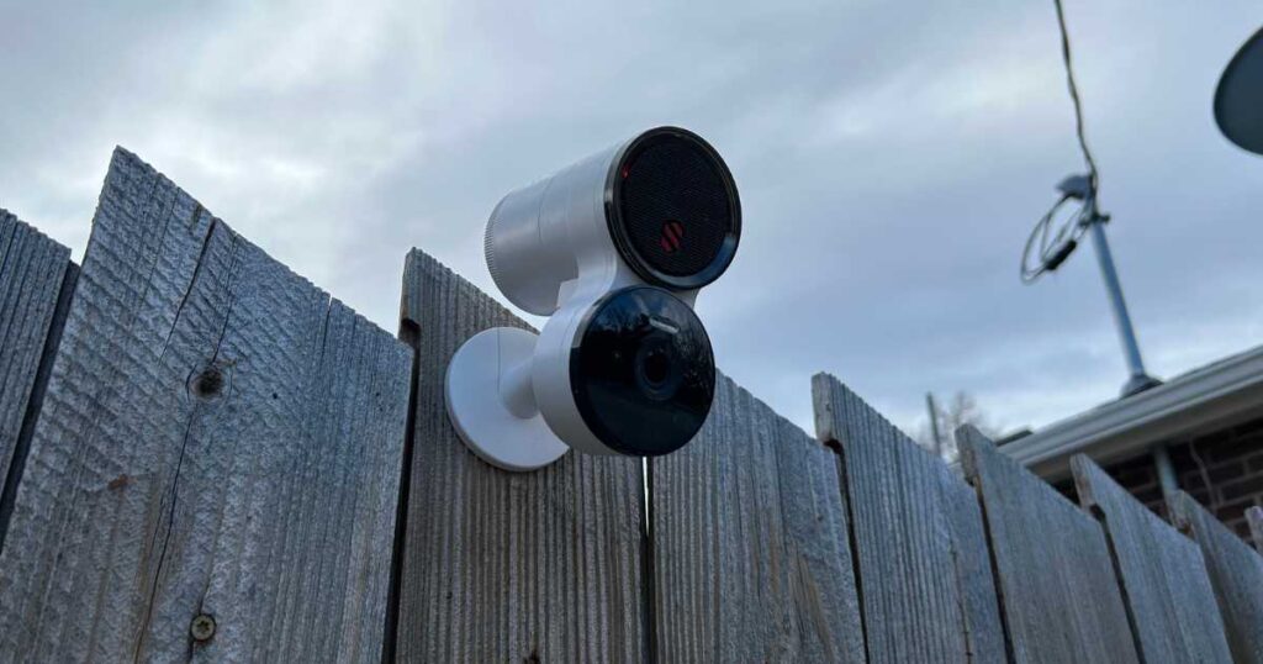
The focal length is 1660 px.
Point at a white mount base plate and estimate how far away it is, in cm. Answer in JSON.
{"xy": [490, 406], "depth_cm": 66.1}
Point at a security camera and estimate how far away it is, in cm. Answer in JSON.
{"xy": [600, 306], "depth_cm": 61.4}
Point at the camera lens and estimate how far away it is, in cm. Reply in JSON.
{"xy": [643, 372], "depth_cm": 61.8}
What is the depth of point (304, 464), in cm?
59.3
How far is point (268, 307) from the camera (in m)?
0.597
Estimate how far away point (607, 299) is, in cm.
61.7
